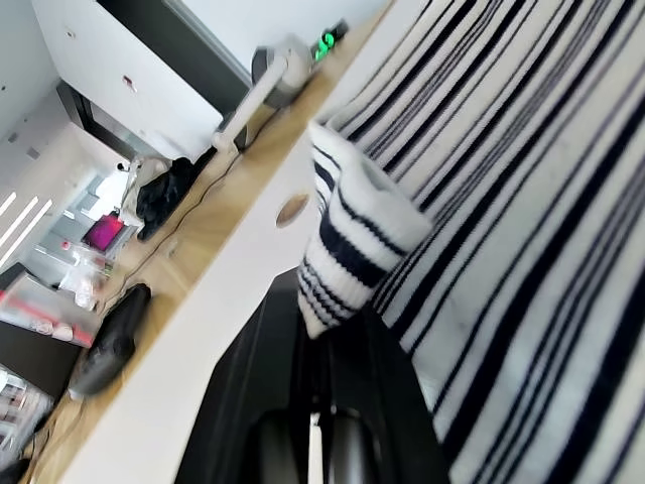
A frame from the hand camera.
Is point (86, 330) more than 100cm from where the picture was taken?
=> No.
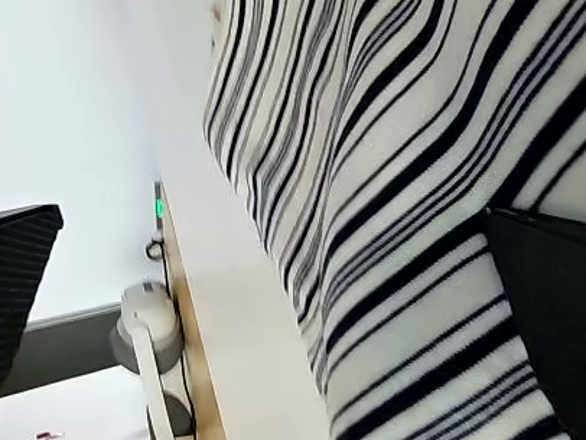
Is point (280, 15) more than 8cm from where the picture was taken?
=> Yes.
